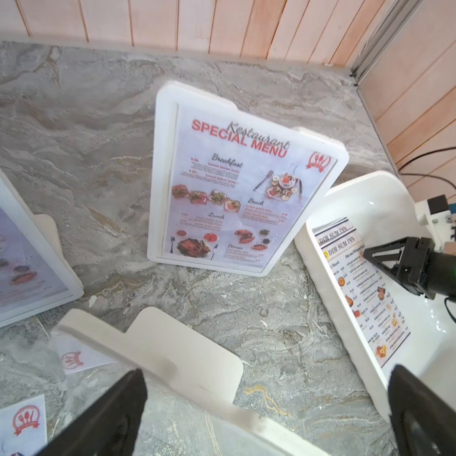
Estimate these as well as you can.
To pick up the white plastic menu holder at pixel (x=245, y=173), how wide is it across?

0.162 meters

